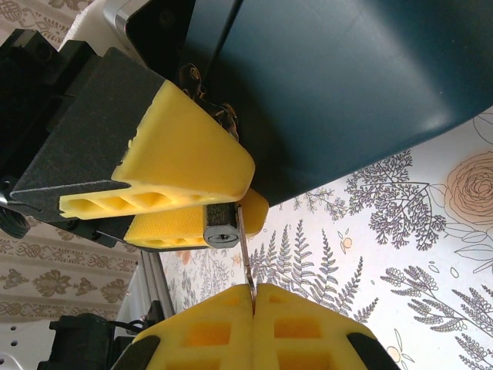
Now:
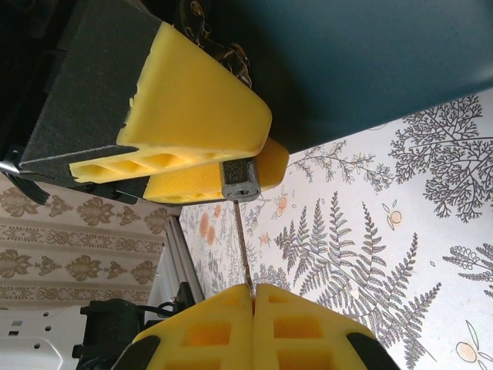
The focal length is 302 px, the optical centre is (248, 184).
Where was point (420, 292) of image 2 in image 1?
[362, 306]
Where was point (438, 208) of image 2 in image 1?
[379, 236]
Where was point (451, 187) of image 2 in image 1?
[388, 220]
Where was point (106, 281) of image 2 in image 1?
[74, 298]
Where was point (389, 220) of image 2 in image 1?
[342, 245]
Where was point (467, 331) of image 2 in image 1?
[395, 337]
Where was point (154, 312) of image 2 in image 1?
[124, 328]
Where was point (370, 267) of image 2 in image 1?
[325, 285]
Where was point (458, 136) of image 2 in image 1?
[395, 180]
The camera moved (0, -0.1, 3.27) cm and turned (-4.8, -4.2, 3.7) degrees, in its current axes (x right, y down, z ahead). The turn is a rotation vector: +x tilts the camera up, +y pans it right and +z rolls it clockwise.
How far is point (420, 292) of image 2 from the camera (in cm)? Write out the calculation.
Same point in image 1: (362, 306)
Lens distortion: small
Corrected for the turn = (362, 306) rotated by (4.8, 4.2, -3.7) degrees = (391, 273)
Shift in x = 391 − 420 = -29 px
Pixels from centre = 391 − 248 = 143 px
Depth = (focal length × move right − pixels from centre × move ahead) / shift = (302 × 0 − 143 × 3.27) / (-29) = (0 − 467.61) / (-29) = -467.61 / (-29) = 16.1 cm
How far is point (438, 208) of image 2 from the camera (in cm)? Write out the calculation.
Same point in image 1: (379, 236)
Lens distortion: small
Corrected for the turn = (379, 236) rotated by (4.8, 4.2, -3.7) degrees = (407, 202)
Shift in x = 407 − 438 = -31 px
Pixels from centre = 407 − 248 = 159 px
Depth = (focal length × move right − pixels from centre × move ahead) / shift = (302 × 0 − 159 × 3.27) / (-31) = (0 − 519.93) / (-31) = -519.93 / (-31) = 16.8 cm
